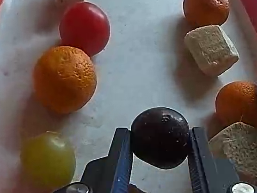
Question: Can I get the width of the dark plum at column 159, row 137? Tell me briefly.
Answer: roughly 2.4 cm

Question: Could you work out the distance between the dark plum at column 159, row 137 and the square chunk at column 211, row 49? Answer in a sentence.
Answer: It comes to 8.7 cm.

Question: Which has the lower depth value, the yellow-green fruit at column 46, row 160 or the square chunk at column 211, row 49? Answer in a sentence.
Answer: The yellow-green fruit sits closer.

